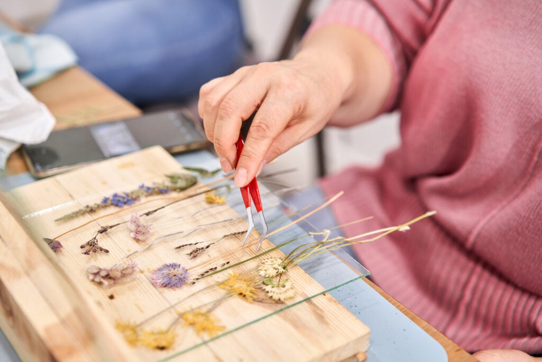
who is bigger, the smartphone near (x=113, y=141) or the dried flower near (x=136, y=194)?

smartphone

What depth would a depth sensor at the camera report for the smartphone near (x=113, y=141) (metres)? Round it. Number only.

0.66

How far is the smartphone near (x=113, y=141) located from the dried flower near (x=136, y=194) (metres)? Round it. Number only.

0.12

